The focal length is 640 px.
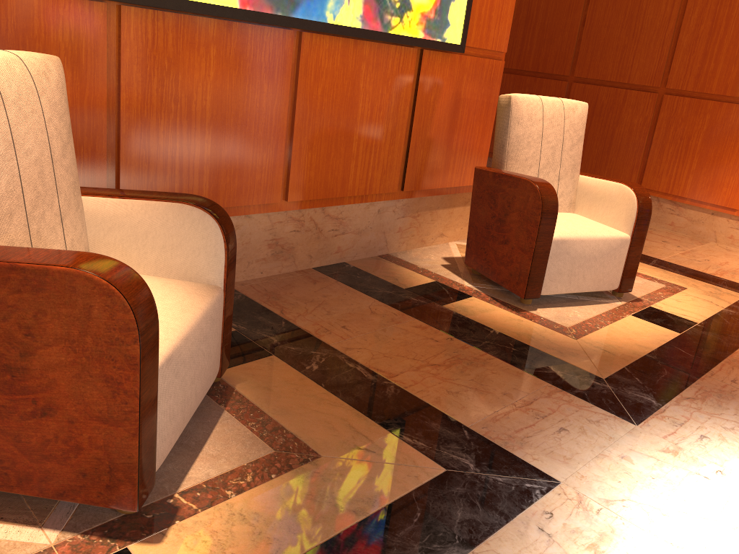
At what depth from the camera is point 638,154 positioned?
5.26 metres

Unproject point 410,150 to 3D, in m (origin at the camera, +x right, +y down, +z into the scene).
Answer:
(0.22, -0.55, 3.46)

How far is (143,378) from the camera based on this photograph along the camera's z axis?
133 centimetres

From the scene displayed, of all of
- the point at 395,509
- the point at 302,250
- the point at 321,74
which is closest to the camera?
the point at 395,509

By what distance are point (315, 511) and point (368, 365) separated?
31.4 inches

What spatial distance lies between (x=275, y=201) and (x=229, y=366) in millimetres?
957

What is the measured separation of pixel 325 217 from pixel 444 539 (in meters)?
1.94

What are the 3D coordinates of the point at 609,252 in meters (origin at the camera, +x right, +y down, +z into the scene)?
(1.20, 0.00, 3.19)

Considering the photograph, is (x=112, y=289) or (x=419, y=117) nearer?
(x=112, y=289)

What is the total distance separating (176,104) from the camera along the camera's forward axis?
243 centimetres

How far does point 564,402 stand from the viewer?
2221 millimetres

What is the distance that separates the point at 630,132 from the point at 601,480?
412 centimetres

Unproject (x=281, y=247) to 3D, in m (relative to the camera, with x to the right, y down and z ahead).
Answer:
(-0.42, -0.02, 3.06)

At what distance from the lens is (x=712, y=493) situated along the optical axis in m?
1.82

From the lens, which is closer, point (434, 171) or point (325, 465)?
point (325, 465)

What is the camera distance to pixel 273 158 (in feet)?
9.26

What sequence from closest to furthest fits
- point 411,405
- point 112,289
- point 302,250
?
1. point 112,289
2. point 411,405
3. point 302,250

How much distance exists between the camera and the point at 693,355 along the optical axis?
2767 mm

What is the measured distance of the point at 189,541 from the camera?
1.41 metres

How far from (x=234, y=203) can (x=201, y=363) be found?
1.15m

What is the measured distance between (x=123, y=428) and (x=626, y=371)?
6.35 feet

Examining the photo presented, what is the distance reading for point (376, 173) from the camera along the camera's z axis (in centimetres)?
332

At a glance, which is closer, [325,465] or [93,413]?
[93,413]
